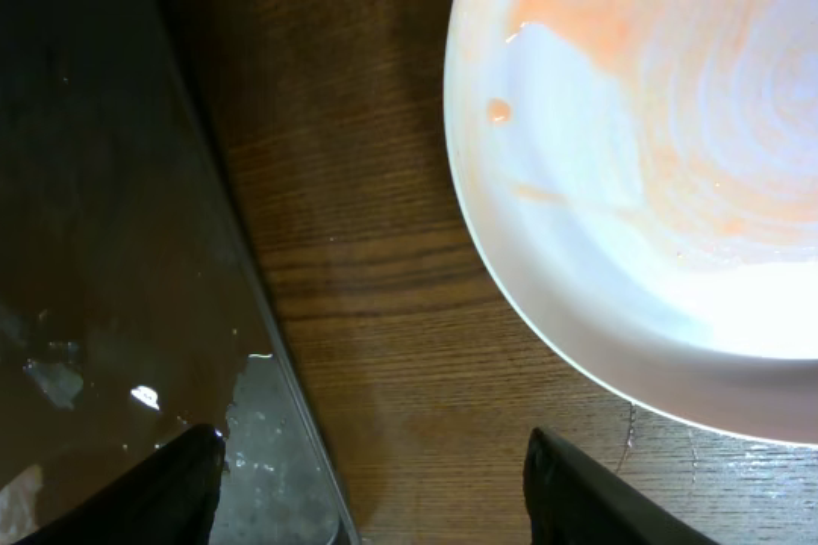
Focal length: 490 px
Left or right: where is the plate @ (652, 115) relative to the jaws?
right
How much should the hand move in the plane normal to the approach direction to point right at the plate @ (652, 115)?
right by 7.4cm / up by 5.5cm
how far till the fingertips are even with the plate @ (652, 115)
6.3cm
